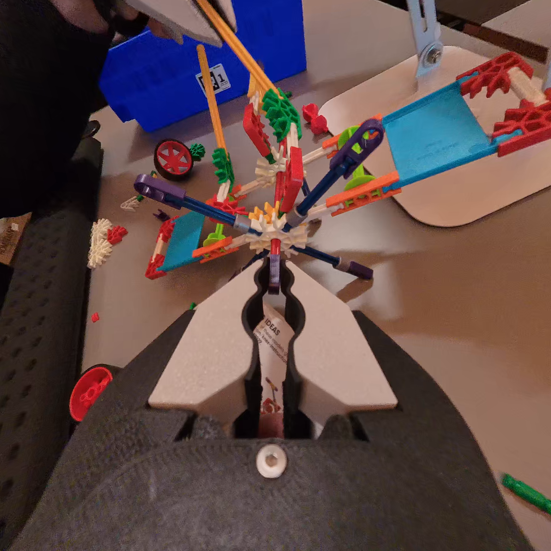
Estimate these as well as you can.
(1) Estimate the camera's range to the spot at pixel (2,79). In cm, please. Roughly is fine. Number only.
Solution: 26
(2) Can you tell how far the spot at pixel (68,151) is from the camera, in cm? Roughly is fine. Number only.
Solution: 34
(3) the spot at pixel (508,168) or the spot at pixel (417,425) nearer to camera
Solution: spot at pixel (417,425)
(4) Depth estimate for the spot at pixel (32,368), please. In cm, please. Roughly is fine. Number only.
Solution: 21
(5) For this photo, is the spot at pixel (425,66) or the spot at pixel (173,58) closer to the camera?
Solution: spot at pixel (425,66)
